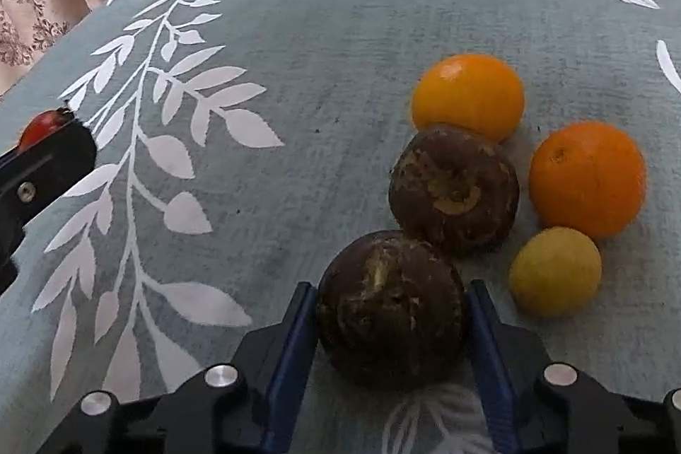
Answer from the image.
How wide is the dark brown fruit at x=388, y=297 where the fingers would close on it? 3.8cm
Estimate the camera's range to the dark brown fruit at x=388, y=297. 10.3cm
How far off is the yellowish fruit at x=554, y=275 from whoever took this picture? 11.2cm
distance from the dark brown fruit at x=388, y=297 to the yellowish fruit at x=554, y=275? 4.6cm
